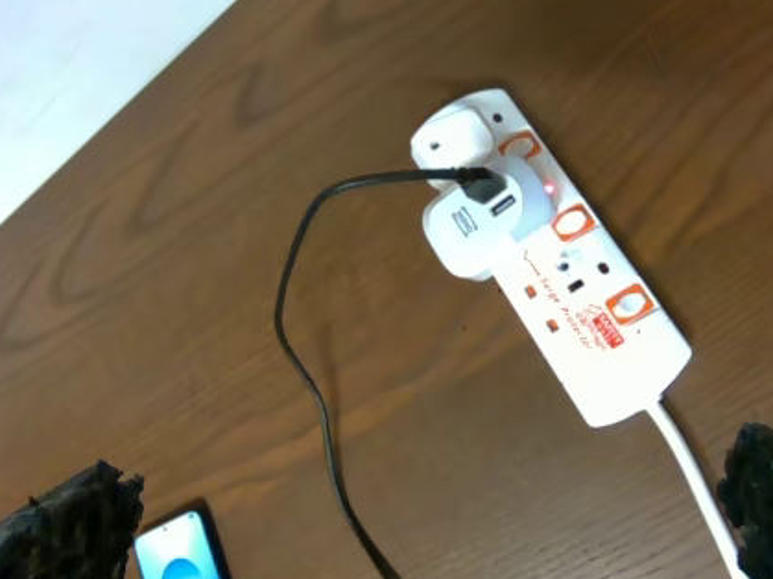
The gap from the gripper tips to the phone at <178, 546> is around 41 cm.
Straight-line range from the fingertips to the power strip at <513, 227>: 23 cm.
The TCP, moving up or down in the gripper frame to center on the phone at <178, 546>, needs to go 29 cm down.
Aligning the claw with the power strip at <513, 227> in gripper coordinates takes 6 cm right and 3 cm down.
